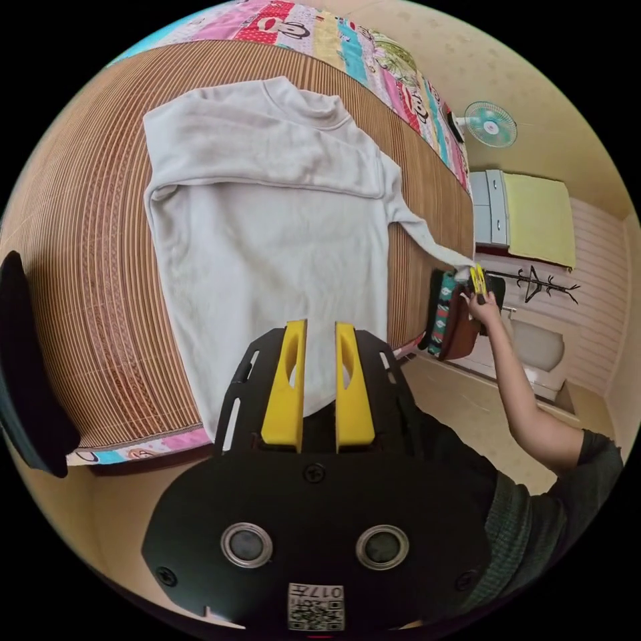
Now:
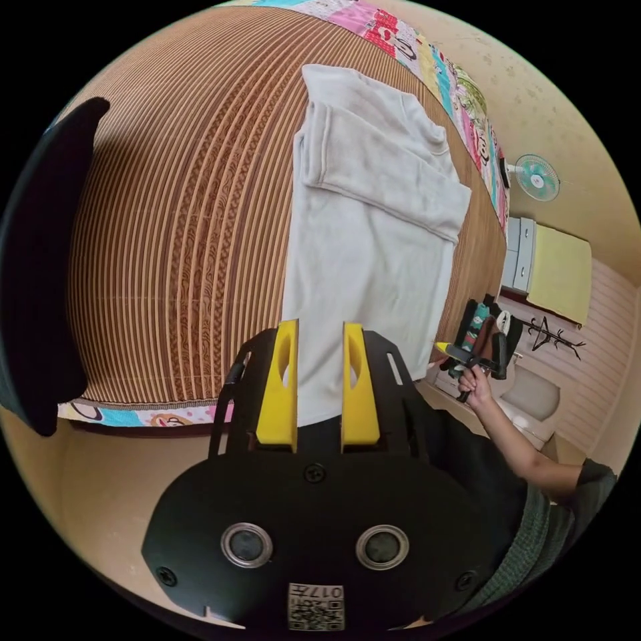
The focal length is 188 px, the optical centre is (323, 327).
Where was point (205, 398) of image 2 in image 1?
[155, 433]
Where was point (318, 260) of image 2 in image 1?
[191, 304]
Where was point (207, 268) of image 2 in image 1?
[116, 340]
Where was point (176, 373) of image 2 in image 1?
[128, 419]
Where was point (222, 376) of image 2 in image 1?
[159, 416]
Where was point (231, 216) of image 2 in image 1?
[116, 296]
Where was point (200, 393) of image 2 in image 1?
[150, 430]
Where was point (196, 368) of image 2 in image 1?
[139, 413]
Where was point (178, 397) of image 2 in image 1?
[137, 435]
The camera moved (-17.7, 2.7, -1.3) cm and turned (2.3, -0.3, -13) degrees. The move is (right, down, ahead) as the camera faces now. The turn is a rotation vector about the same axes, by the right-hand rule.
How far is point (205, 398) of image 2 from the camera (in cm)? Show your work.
Match in image 1: (155, 433)
Lens distortion: too large to triangulate
Depth: about 25.0 cm
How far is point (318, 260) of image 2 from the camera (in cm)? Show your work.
Match in image 1: (191, 304)
Lens distortion: too large to triangulate
Depth: about 25.6 cm
